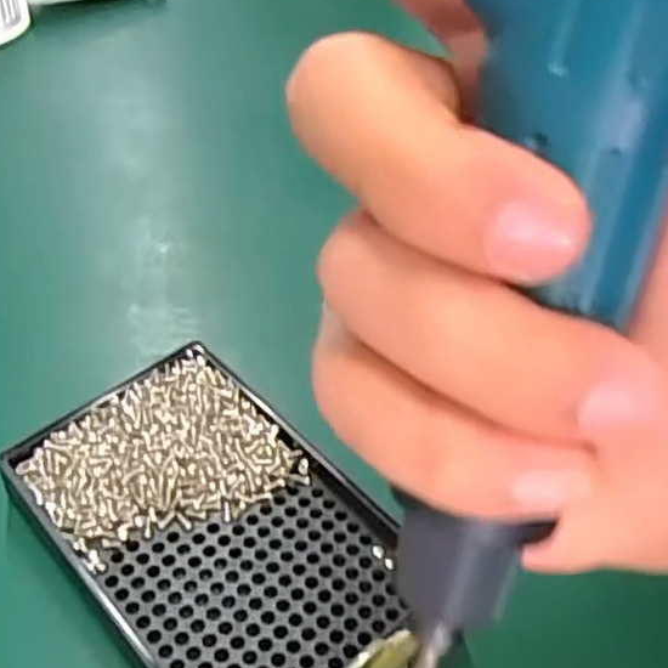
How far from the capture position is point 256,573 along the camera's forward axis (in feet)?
0.892

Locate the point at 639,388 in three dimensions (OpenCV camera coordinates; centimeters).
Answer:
(4.3, 0.8, 12.2)

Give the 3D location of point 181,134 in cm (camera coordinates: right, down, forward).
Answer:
(-8.9, -11.6, 48.2)

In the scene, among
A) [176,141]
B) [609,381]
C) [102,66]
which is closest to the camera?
[609,381]

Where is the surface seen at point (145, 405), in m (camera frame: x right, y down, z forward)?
(-0.070, 0.026, 0.308)

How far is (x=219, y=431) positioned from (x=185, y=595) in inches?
2.38

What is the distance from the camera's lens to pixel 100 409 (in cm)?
30.5

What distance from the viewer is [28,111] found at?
0.471 m

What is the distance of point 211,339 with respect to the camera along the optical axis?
0.362 m

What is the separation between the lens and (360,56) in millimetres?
126

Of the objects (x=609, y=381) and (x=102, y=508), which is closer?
(x=609, y=381)

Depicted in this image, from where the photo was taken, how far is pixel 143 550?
0.275 m

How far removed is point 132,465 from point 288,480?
0.055 meters

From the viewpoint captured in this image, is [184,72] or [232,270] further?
[184,72]

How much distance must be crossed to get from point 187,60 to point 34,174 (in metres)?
0.162

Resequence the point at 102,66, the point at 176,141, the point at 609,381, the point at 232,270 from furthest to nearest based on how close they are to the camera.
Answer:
the point at 102,66 > the point at 176,141 > the point at 232,270 > the point at 609,381

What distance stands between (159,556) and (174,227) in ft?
0.626

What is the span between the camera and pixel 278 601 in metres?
0.265

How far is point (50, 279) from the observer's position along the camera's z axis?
0.390 metres

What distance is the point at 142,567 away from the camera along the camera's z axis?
271mm

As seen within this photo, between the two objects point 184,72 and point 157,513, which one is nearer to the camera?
point 157,513

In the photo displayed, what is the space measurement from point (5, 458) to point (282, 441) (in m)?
0.098
